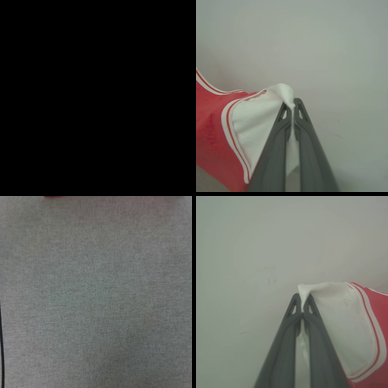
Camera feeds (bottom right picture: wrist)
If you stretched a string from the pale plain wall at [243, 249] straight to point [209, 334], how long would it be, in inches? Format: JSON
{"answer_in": 9}
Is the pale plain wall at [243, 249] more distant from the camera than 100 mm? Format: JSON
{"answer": true}
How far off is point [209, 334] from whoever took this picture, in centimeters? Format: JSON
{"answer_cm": 32}
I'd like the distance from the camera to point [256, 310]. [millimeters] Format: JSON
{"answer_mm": 312}
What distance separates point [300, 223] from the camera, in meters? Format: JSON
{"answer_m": 0.25}
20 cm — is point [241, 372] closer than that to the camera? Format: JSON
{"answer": false}
